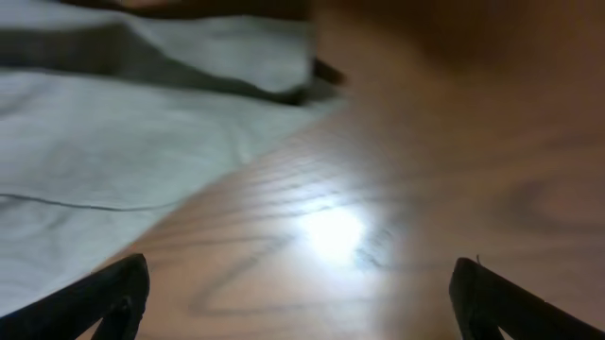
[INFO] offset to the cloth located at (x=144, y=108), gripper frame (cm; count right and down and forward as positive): -9.6, -2.7, 11.3
